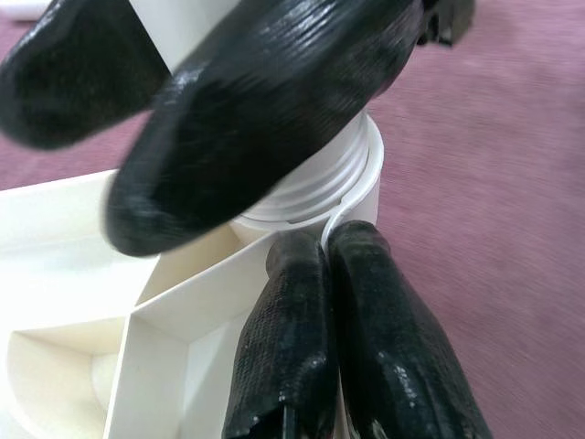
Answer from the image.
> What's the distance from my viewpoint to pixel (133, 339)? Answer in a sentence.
That's 4.8 inches.
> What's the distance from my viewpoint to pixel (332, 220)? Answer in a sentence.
That's 3.8 inches.
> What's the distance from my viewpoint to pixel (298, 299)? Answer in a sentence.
That's 2.5 inches.
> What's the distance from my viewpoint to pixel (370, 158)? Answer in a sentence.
That's 4.4 inches.
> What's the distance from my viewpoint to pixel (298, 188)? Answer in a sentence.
That's 3.7 inches.
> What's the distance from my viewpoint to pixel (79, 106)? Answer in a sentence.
That's 3.7 inches.
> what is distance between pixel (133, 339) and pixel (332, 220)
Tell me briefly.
Around 3.1 inches.
